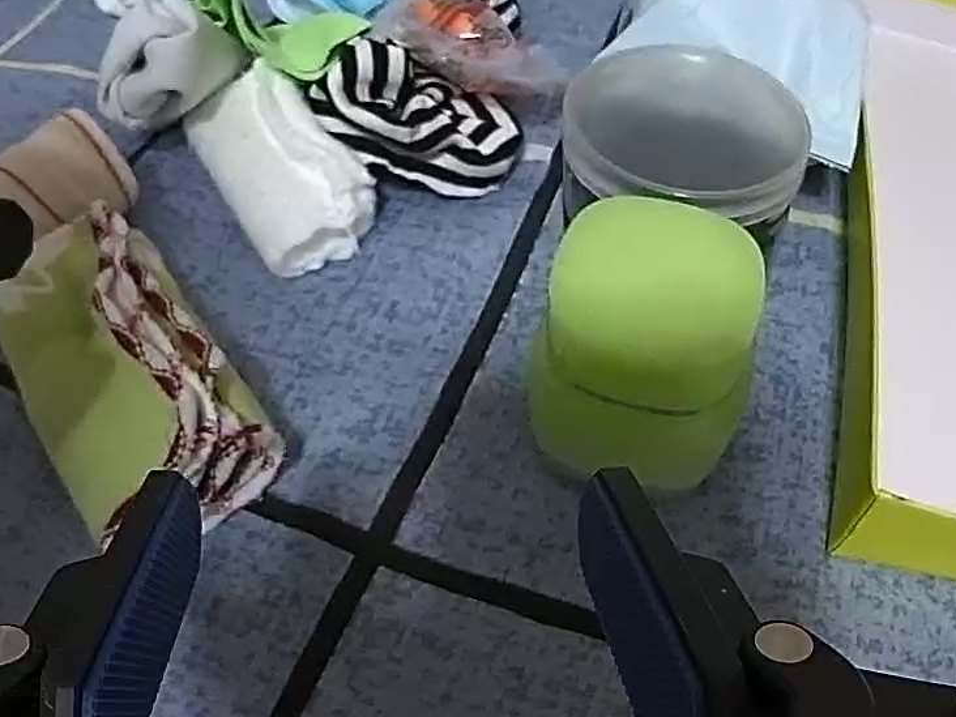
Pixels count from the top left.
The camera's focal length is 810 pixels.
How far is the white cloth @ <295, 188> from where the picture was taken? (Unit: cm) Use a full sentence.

The z-distance from the camera to the white cloth @ <295, 188> is 26.3 cm.

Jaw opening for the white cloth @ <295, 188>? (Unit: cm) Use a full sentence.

Edge to edge, the white cloth @ <295, 188> spans 4.4 cm.

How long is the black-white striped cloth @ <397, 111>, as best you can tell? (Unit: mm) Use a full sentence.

The longest measurement of the black-white striped cloth @ <397, 111> is around 71 mm.

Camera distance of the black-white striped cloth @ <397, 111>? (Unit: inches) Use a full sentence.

From the lens, the black-white striped cloth @ <397, 111> is about 10.4 in away.

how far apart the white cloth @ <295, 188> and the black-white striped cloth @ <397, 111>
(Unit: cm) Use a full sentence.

The white cloth @ <295, 188> and the black-white striped cloth @ <397, 111> sit about 4.3 cm from each other.

